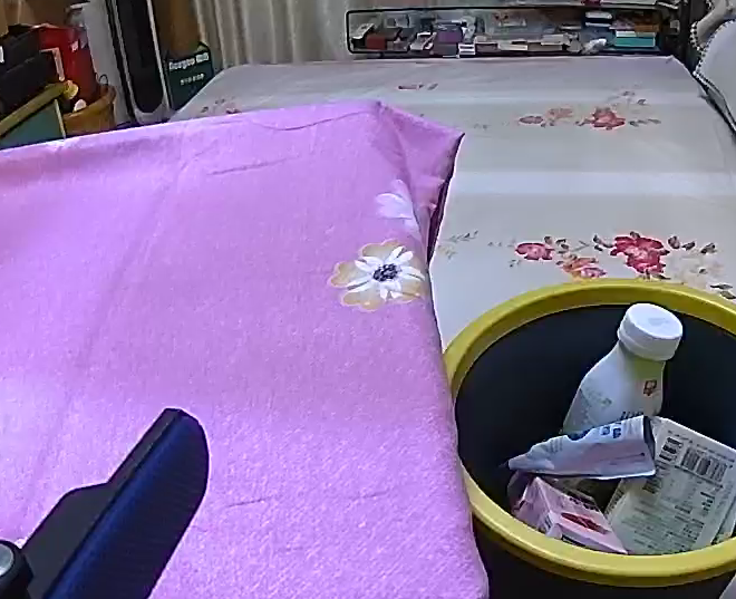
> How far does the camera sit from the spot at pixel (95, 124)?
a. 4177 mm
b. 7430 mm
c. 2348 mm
c
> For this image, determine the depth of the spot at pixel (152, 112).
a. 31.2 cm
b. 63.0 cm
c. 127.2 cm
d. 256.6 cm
d
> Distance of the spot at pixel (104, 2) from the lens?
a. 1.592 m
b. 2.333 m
b
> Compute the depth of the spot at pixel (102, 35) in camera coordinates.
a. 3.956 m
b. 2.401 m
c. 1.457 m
b
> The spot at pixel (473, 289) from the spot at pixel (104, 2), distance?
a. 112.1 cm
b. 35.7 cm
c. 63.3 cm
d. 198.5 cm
d
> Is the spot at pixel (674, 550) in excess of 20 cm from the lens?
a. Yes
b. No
a
